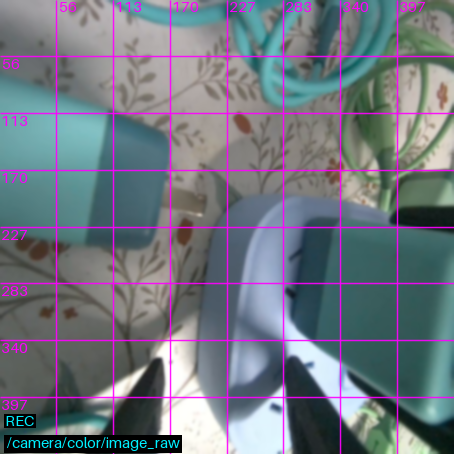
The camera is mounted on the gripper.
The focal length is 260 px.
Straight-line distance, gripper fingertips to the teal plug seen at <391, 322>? 60 millimetres
